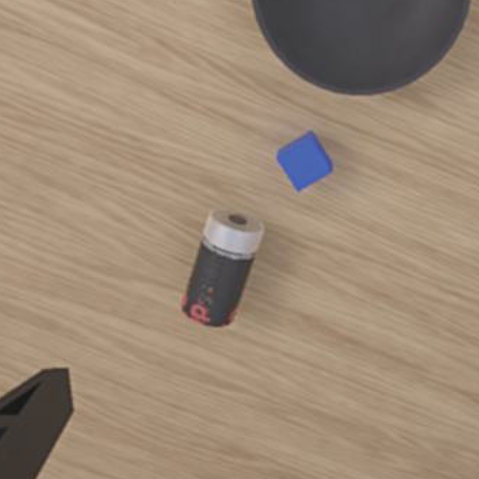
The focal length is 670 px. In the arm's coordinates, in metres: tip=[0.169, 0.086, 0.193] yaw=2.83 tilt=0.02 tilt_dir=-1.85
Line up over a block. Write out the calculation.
Block: at (305, 160)
Where the gripper would land: (319, 125)
Error right in the picture ≈ -0.008 m
Error up in the picture ≈ -0.016 m
Picture right, in the arm's axes = (cos(yaw), sin(yaw)) = (cos(2.83), sin(2.83)) = (-0.952, 0.307)
Picture up, in the arm's axes = (-sin(yaw), cos(yaw)) = (-0.307, -0.952)
Move = error right × picture right + error up × picture up = -0.008 × (-0.952, 0.307) + (-0.016) × (-0.307, -0.952) = (0.013, 0.013) m
Target = tip + move = (0.169, 0.086) + (0.013, 0.013) = (0.182, 0.099) m
Distance to move = √(0.013² + 0.013²) = 0.018 m
Already lined up (within 0.02 m)? 0.018 < 0.02, so yes
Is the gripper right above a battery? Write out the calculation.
Battery: at (222, 268)
Where the gripper would land: (319, 125)
Error right in the picture ≈ -0.057 m
Error up in the picture ≈ -0.075 m
Picture right, in the arm's axes = (cos(yaw), sin(yaw)) = (cos(2.83), sin(2.83)) = (-0.952, 0.307)
Picture up, in the arm's axes = (-sin(yaw), cos(yaw)) = (-0.307, -0.952)
Move = error right × picture right + error up × picture up = -0.057 × (-0.952, 0.307) + (-0.075) × (-0.307, -0.952) = (0.077, 0.054) m
Target = tip + move = (0.169, 0.086) + (0.077, 0.054) = (0.246, 0.140) m
Distance to move = √(0.077² + 0.054²) = 0.094 m
Lined up (within 0.02 m)? 0.094 ≥ 0.02, so no
